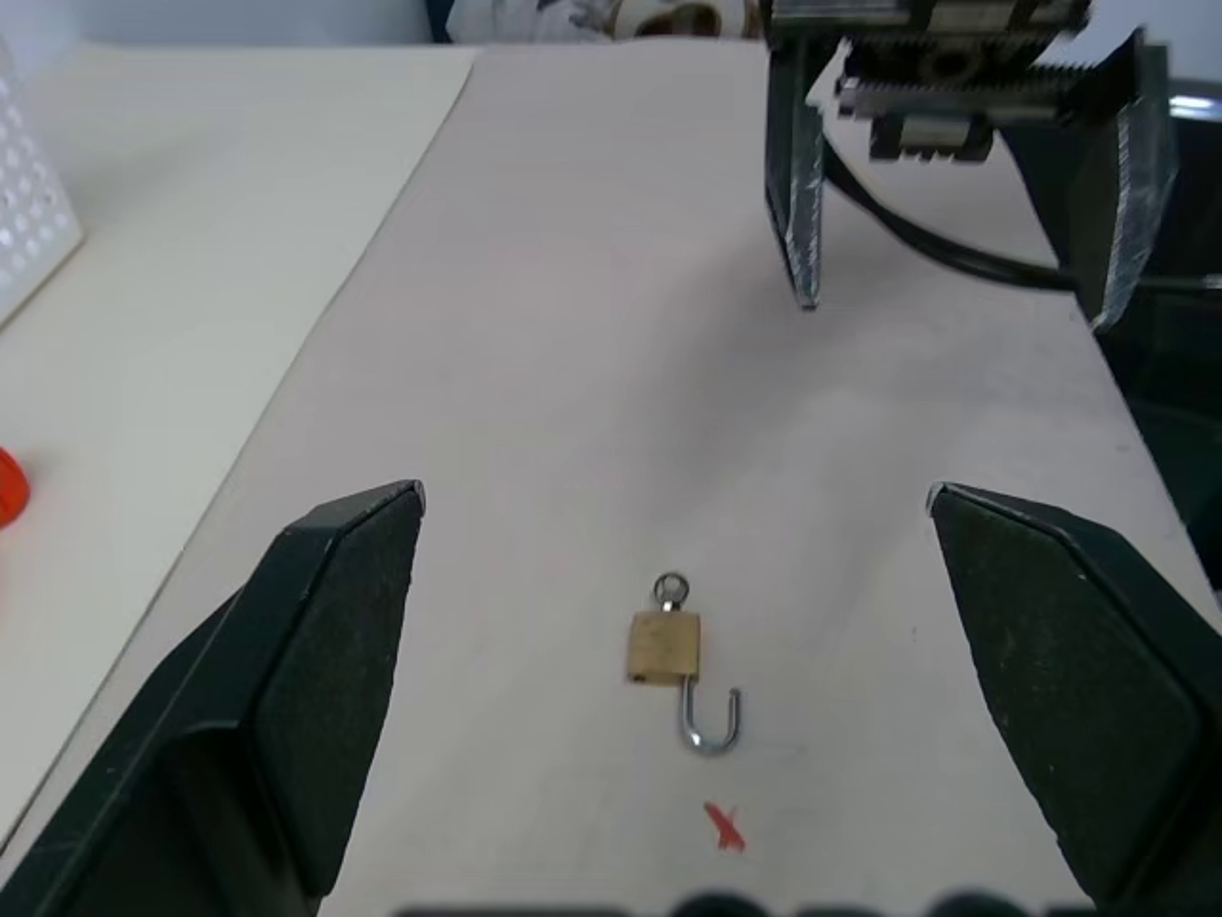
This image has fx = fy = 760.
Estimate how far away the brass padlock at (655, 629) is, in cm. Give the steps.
Real span ≈ 2.2 cm
Edges: (631, 629), (699, 629)
Span in the image = 699 - 631 = 68 px
Distance from the camera = focal length * real span / span in the image = 760 * 2.2 / 68 = 24.6 cm
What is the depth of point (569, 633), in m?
0.24
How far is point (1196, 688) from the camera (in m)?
0.06
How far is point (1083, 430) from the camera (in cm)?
29.5
